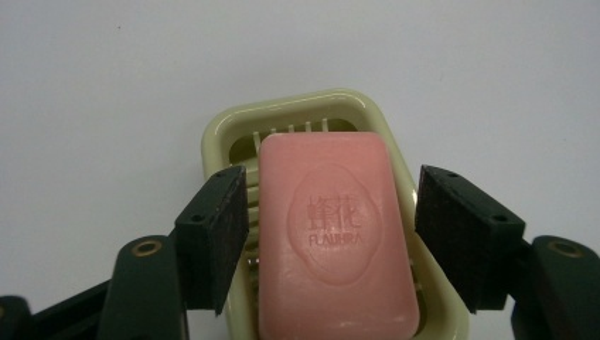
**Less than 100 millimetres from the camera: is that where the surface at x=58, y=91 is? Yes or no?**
No.

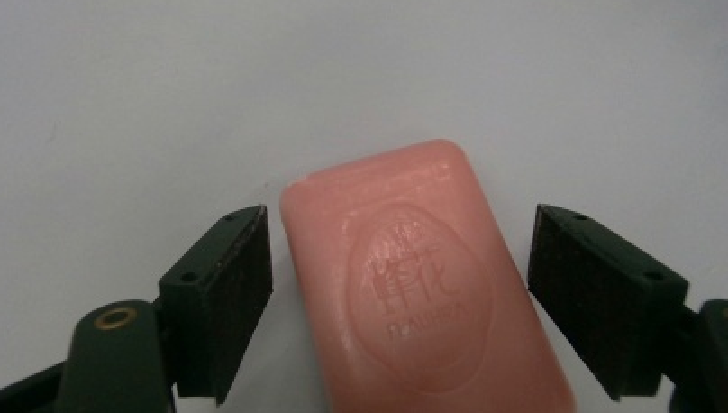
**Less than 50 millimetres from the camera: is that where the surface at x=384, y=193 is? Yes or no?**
No.

